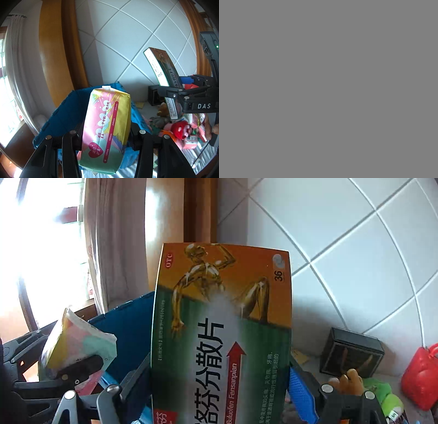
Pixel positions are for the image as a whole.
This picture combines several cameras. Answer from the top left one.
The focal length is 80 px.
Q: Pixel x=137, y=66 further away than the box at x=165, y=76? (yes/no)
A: Yes
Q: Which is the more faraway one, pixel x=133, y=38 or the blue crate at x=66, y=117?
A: Pixel x=133, y=38
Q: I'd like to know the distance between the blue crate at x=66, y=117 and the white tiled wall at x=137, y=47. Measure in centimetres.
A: Roughly 83.5 cm
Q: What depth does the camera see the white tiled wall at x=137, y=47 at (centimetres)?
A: Roughly 69.5 cm
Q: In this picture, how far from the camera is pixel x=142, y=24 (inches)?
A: Roughly 23.1 in
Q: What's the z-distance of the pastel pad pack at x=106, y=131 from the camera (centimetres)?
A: Roughly 6.9 cm
